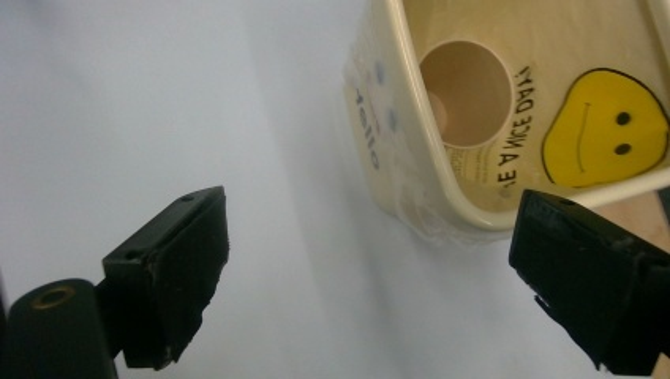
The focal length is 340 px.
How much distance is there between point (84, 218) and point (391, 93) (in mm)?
249

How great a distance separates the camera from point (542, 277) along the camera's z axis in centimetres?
8.3

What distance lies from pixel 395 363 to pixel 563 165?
20.4 cm

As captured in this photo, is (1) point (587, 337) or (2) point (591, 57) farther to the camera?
(2) point (591, 57)

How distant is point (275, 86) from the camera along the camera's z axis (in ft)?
0.972

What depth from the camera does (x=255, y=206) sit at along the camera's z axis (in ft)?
0.935

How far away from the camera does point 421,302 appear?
29.9 centimetres

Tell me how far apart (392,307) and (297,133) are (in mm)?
170

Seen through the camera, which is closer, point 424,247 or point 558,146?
point 558,146

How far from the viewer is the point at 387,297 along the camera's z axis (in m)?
0.295

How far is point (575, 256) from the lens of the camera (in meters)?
0.073

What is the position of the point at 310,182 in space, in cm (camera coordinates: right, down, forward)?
(-2.0, -0.6, 29.4)

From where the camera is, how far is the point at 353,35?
12.26 inches

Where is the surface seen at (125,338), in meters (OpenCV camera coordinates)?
(-0.039, 0.028, 0.064)

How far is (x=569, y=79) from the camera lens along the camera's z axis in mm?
247

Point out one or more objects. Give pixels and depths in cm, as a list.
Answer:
- tub [411, 182]: 18.7 cm

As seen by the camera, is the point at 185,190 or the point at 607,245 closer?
the point at 607,245

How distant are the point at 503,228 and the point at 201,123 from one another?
0.238 metres
